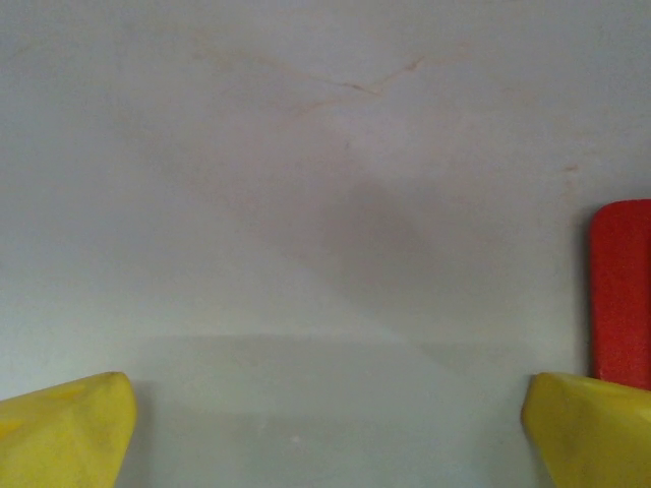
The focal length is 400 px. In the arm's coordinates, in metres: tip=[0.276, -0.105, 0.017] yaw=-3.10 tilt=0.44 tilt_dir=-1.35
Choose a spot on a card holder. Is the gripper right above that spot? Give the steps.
Card holder: at (620, 295)
Where the gripper would land: (333, 387)
Offset right in the image ≈ 0.062 m
Offset up in the image ≈ 0.022 m
Image right, in the arm's axes = (cos(yaw), sin(yaw)) = (cos(-3.10), sin(-3.10)) = (-0.999, -0.042)
Image up, in the arm's axes = (-sin(yaw), cos(yaw)) = (0.042, -0.999)
Move = offset right * image right + offset up * image up = 0.062 * (-0.999, -0.042) + 0.022 * (0.042, -0.999) = (-0.061, -0.025) m
New position = tip + move = (0.276, -0.105) + (-0.061, -0.025) = (0.215, -0.130) m
Distance to move = sqrt((-0.061)^2 + (-0.025)^2) = 0.066 m
Lined up (within 0.02 m)? 0.066 >= 0.02, so no
